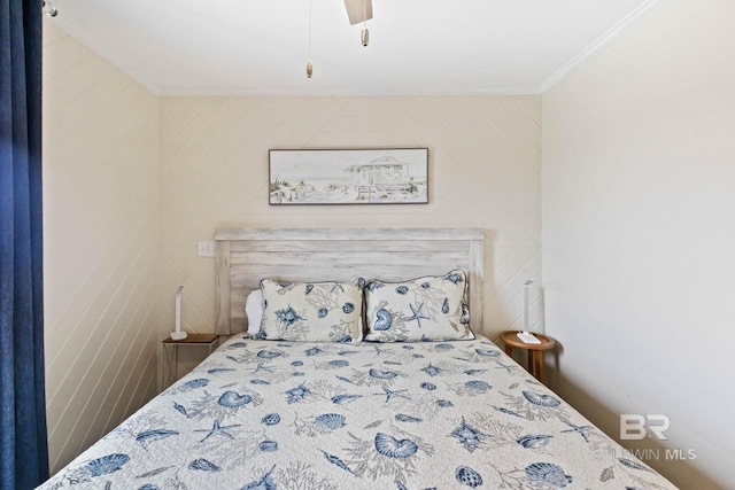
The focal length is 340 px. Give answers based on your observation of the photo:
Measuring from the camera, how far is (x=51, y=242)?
1.68m

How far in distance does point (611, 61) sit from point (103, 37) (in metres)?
2.79

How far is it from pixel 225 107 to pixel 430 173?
1.63 m

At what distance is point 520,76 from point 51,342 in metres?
3.20

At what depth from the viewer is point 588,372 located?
207 centimetres

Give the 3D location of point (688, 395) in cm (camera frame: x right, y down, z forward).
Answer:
(134, 63, 143)

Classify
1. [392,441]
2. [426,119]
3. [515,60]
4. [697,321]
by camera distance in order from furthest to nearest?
1. [426,119]
2. [515,60]
3. [697,321]
4. [392,441]

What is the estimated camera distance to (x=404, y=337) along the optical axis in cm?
224

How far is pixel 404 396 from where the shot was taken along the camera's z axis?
4.88 ft

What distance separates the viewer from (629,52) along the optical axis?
1733mm

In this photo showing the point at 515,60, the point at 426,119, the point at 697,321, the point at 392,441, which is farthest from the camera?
the point at 426,119

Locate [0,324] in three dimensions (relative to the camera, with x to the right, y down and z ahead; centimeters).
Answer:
(-136, 29, 127)

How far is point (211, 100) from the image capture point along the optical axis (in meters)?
2.59

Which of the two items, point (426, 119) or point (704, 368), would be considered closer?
point (704, 368)

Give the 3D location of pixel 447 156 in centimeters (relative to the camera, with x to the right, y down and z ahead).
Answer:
(60, -67, 258)

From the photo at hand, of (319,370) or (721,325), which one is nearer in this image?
(721,325)

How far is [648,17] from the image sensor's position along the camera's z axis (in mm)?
1619

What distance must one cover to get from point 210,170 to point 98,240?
887mm

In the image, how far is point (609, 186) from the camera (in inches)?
73.9

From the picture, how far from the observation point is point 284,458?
1053mm

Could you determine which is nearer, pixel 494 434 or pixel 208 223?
pixel 494 434

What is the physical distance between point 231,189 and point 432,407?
81.5 inches

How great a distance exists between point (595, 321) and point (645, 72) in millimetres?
1326
